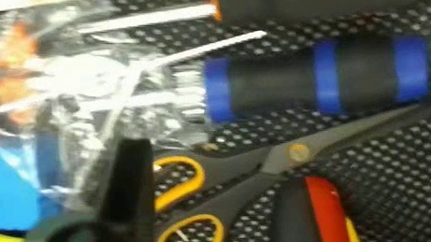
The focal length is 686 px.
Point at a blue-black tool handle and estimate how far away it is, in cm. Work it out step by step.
Position in the image: (292, 78)
Edges: (314, 44), (319, 111)
Size in pixels = sqrt((319 - 314)**2 + (111 - 44)**2) = 67 px
Physical size ~ 3.7 cm
Depth = focal length * physical size / size in pixels = 686 * 3.7 / 67 = 37.9 cm
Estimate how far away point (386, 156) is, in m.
0.401
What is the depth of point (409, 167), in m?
0.404
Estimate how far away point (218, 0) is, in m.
0.377
